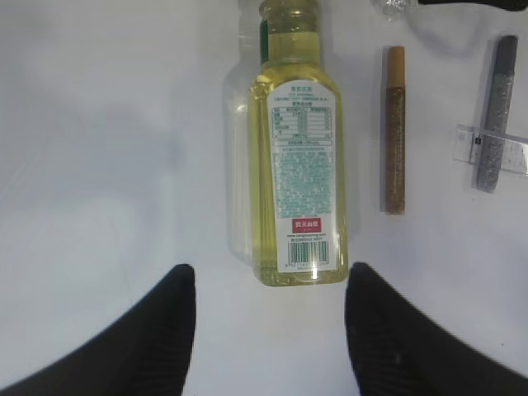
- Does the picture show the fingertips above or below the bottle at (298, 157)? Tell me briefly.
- In the picture, the fingertips are below the bottle at (298, 157).
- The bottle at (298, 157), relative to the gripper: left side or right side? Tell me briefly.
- From what I can see, right.
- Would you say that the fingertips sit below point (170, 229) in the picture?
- Yes.
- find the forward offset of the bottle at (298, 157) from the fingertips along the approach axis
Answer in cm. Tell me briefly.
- Roughly 13.4 cm.
